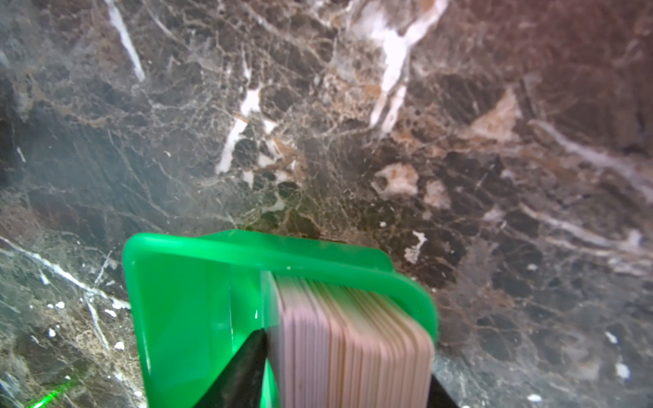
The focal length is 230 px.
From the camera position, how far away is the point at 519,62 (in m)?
0.07

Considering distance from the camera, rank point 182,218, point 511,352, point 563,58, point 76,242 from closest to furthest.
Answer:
point 563,58, point 511,352, point 182,218, point 76,242

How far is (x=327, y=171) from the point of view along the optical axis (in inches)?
3.69

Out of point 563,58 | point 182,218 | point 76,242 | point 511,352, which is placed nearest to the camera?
point 563,58

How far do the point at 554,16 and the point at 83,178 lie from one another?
0.22 m

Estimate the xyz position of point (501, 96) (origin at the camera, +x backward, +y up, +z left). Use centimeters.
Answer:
(-7.4, 3.5, -5.8)

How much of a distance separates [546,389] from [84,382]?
0.29 meters

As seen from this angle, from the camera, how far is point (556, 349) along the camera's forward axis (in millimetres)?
85

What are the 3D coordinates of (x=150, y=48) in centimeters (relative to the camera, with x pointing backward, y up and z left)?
(-10.3, 6.9, 7.9)

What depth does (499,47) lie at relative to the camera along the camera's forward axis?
72 millimetres

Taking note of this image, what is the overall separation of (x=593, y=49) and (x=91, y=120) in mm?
208

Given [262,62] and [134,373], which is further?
[134,373]

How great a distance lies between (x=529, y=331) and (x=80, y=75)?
0.23m

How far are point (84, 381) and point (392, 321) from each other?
9.81 inches

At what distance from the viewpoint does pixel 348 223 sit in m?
0.10

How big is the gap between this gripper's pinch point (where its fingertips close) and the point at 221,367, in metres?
0.06

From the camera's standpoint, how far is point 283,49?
89mm

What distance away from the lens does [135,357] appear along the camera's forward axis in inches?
5.96

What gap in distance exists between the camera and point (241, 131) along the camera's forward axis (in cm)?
10.0

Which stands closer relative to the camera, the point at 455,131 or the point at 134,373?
the point at 455,131

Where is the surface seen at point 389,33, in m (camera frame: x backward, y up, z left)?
(-0.079, 0.057, -0.022)

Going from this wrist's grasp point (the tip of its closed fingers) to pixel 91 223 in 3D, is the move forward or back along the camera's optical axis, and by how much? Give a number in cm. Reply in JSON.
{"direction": "forward", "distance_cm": 4.2}

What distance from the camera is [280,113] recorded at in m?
0.09

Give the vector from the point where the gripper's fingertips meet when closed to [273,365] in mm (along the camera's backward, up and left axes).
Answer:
(21, 5, 15)

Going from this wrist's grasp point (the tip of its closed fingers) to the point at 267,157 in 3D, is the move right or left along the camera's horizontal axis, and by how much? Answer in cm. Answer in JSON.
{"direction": "left", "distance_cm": 2.3}

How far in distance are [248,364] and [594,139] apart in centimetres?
12.7

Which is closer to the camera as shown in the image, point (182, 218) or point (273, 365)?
point (273, 365)
